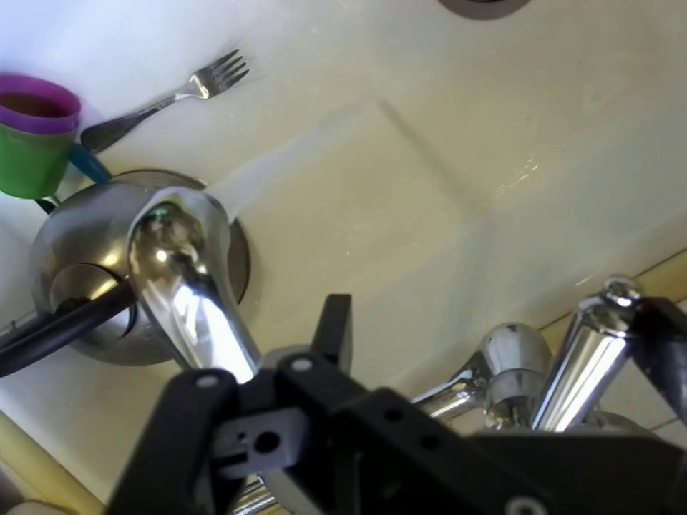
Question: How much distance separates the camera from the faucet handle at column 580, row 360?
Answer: Roughly 15.2 cm.

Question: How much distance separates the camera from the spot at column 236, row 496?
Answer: Roughly 11.3 cm.

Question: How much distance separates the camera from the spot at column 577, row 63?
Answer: Roughly 44.0 cm.

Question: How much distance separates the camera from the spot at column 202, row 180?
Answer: Roughly 56.4 cm.

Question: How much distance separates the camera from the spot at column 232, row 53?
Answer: Roughly 49.9 cm.

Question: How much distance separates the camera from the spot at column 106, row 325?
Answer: Roughly 47.3 cm.

